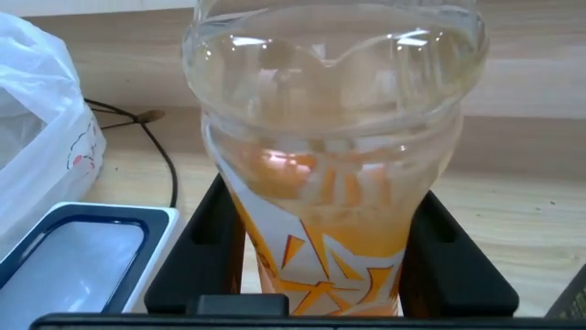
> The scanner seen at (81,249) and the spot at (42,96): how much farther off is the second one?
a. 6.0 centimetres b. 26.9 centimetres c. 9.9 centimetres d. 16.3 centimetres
c. 9.9 centimetres
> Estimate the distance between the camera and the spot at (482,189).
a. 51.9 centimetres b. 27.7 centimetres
b. 27.7 centimetres
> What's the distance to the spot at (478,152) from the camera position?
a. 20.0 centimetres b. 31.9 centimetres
b. 31.9 centimetres
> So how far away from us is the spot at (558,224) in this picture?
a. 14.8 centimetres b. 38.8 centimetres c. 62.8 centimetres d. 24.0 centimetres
d. 24.0 centimetres
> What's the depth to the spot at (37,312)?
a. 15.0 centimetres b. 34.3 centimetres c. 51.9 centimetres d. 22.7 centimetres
a. 15.0 centimetres
